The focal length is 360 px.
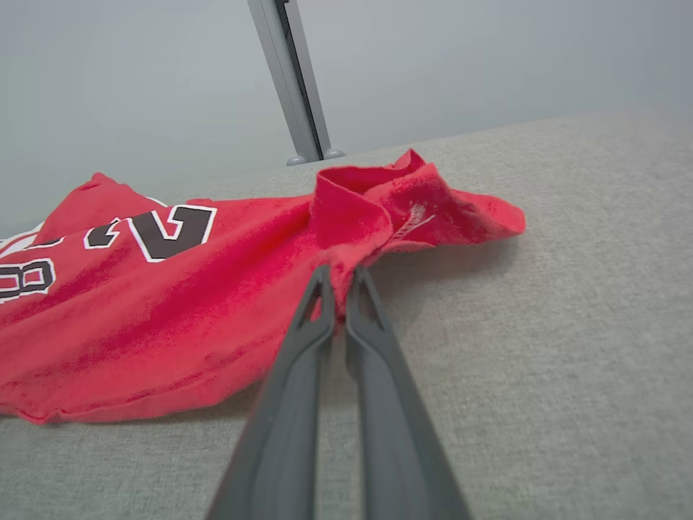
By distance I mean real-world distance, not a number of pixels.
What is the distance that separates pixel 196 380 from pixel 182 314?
40 mm

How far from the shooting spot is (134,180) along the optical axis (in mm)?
671

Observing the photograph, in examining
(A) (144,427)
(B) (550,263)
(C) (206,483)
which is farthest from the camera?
(B) (550,263)

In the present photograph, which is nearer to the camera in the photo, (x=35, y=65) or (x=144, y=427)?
(x=144, y=427)

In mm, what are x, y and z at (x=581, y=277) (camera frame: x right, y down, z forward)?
(114, 8, 169)

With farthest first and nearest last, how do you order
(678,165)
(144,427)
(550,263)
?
(678,165) > (550,263) > (144,427)

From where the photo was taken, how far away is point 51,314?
17.8 cm

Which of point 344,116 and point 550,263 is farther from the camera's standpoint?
point 344,116

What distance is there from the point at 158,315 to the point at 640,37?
2.281 ft

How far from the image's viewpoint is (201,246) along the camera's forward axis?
187 millimetres

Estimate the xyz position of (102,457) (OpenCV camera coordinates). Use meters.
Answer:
(-0.104, 0.085, 0.146)

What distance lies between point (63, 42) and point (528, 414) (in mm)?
746

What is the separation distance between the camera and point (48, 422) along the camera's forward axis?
0.162 metres

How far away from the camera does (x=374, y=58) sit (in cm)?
52.2

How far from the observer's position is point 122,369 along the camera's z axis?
163mm

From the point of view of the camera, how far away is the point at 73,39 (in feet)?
1.674

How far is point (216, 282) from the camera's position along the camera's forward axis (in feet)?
0.591

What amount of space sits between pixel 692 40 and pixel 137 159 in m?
0.918

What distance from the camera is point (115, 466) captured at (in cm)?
14.3

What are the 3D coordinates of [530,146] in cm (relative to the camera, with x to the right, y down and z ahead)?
(14.7, -9.1, 27.8)

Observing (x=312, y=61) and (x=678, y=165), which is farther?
(x=312, y=61)

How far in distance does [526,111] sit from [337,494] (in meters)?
0.620

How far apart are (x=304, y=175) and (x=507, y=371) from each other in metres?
0.239
